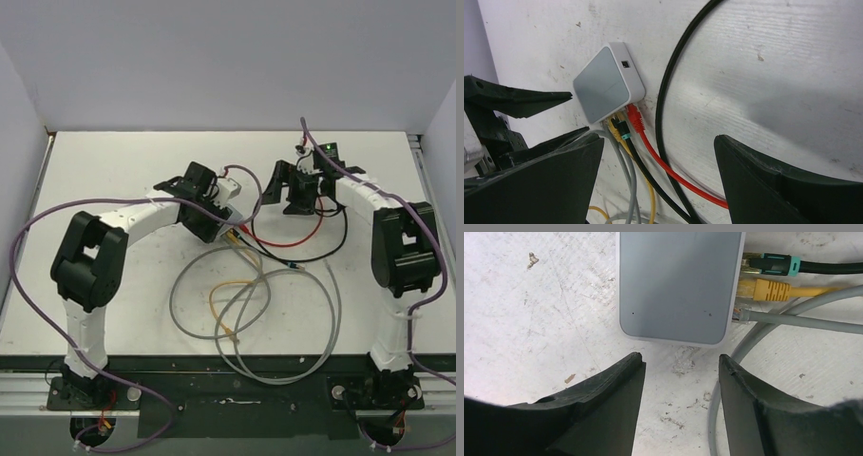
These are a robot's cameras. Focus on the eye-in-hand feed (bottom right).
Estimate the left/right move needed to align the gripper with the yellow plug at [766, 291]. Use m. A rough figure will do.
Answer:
right: 0.05
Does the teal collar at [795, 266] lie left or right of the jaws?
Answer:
right
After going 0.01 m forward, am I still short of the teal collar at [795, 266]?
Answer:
yep
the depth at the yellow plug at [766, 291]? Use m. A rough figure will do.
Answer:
0.14
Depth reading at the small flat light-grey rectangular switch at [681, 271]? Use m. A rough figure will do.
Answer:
0.13
